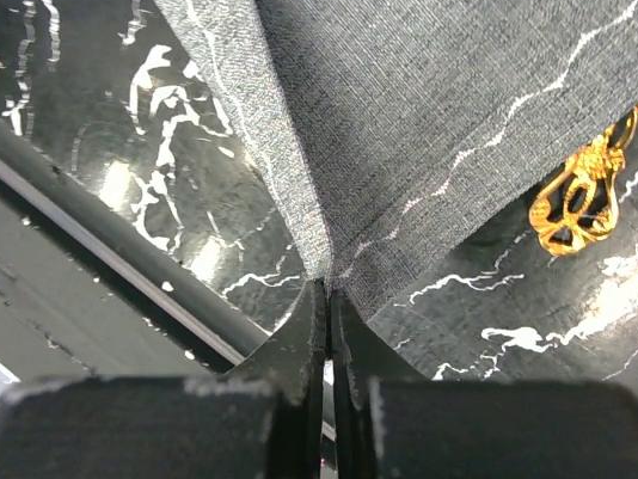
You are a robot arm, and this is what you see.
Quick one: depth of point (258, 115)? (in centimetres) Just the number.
15.5
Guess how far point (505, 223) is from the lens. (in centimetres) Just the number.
15.8
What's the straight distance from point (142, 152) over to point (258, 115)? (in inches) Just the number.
3.0
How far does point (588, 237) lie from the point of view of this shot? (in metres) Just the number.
0.146
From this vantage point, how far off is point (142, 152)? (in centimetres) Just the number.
20.5
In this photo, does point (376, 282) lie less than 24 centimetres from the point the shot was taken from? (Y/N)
Y
